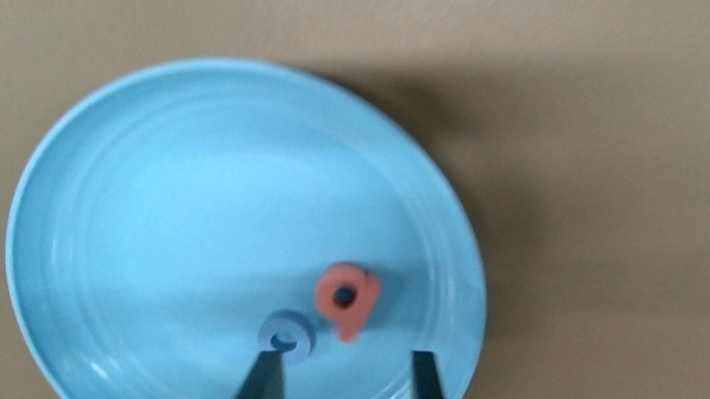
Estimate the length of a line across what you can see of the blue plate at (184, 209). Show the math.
Actual span: about 19.5 cm
Edge pixels: (20, 182), (478, 356)
Span in the image = sqrt((478 - 20)^2 + (356 - 182)^2) = 490 px
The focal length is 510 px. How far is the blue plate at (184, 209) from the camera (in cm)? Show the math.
Distance from the camera = focal length * actual span / span in the image = 510 * 19.5 / 490 = 20.3 cm
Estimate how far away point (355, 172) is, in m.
0.204
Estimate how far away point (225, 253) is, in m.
0.223
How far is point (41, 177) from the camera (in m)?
0.203
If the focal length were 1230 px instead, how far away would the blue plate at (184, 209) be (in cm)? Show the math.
Distance from the camera = focal length * actual span / span in the image = 1230 * 19.5 / 490 = 48.9 cm
